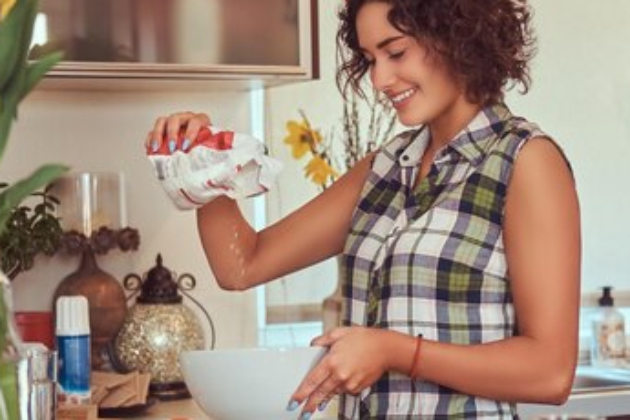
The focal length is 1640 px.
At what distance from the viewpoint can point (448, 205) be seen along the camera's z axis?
92.5 inches

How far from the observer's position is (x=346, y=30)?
2565mm

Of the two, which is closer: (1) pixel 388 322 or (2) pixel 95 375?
(1) pixel 388 322

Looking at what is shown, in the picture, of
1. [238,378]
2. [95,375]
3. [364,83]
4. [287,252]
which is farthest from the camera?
[364,83]

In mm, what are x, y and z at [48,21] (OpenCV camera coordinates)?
(-530, -376, 3314)

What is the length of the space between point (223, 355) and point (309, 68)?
1.43 meters

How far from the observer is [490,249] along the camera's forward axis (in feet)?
7.59

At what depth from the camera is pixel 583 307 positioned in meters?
4.18

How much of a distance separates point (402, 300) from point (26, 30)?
3.17ft

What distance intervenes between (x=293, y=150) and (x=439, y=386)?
153 cm

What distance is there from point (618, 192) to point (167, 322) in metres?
1.37

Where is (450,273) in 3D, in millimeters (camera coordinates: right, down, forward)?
(191, 89, 2314)

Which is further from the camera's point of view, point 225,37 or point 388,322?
point 225,37

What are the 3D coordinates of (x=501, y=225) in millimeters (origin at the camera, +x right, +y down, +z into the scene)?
(264, 22, 2318)

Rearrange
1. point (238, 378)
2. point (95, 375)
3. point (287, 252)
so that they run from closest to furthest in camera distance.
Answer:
point (238, 378) → point (287, 252) → point (95, 375)

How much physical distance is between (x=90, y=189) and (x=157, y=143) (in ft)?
4.51

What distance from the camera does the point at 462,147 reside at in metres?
2.37

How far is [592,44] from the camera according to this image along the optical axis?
424 cm

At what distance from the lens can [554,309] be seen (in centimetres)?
222

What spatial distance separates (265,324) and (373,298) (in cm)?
149

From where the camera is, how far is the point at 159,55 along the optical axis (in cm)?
341

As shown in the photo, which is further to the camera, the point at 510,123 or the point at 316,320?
the point at 316,320

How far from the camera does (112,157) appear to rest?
146 inches
